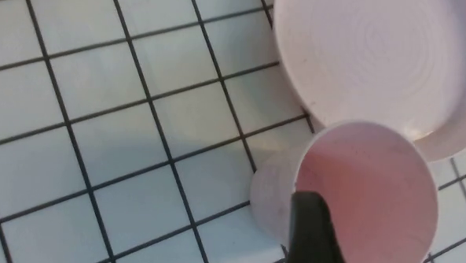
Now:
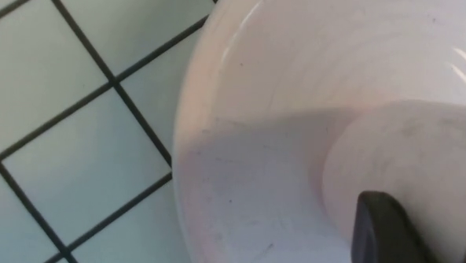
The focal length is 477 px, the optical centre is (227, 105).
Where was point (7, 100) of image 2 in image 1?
out of view
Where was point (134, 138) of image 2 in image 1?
out of view
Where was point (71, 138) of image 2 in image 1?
out of view
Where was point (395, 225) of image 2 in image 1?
on the gripper
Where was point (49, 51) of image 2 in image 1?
out of view
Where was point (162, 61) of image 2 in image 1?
out of view
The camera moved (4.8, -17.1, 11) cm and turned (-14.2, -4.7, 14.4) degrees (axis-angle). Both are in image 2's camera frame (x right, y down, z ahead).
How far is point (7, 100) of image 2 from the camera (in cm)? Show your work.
Match in image 1: out of view, so can't triangulate
Depth ≈ 17.3 cm
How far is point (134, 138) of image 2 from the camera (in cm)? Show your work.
Match in image 1: out of view, so can't triangulate
Depth ≈ 18.1 cm
